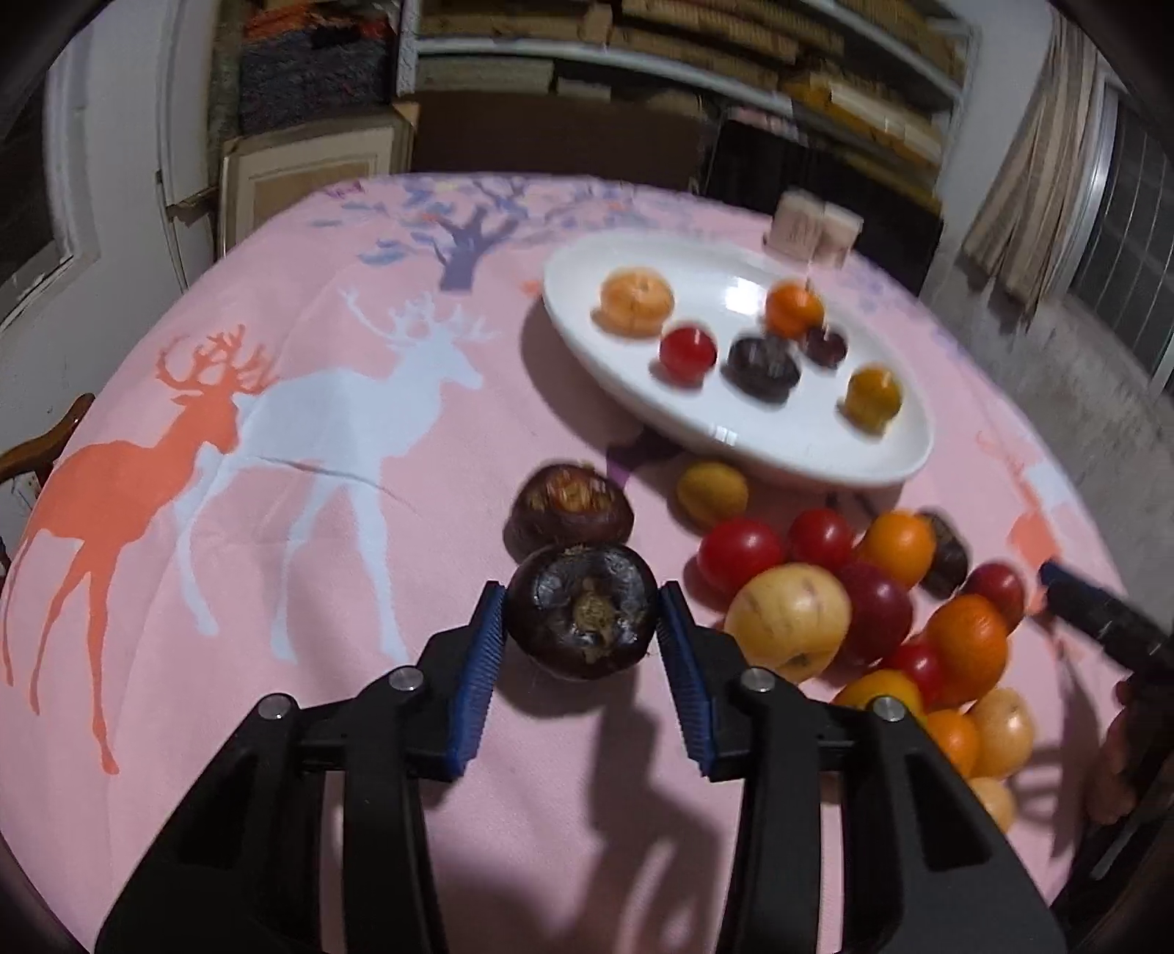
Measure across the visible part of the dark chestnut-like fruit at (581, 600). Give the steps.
Real span ≈ 3.5 cm
Edges: (581, 544), (581, 679)
Span in the image = 679 − 544 = 135 px
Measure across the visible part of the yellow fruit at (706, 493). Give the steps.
Real span ≈ 2.7 cm
Edges: (680, 505), (744, 477)
Span in the image = √((744 − 680)² + (505 − 477)²) = 70 px
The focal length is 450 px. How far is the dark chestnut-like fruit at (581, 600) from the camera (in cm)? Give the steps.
Distance = focal length × real span ÷ span in the image = 450 × 3.5 ÷ 135 = 11.7 cm
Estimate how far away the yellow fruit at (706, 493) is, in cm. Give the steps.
Distance = focal length × real span ÷ span in the image = 450 × 2.7 ÷ 70 = 17.4 cm
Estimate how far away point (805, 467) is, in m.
0.159
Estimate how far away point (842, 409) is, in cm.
24.9
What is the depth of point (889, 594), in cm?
12.8
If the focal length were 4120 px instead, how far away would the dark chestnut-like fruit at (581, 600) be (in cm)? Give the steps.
Distance = focal length × real span ÷ span in the image = 4120 × 3.5 ÷ 135 = 106.8 cm
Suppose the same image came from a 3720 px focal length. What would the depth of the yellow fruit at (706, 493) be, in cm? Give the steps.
Distance = focal length × real span ÷ span in the image = 3720 × 2.7 ÷ 70 = 143.5 cm
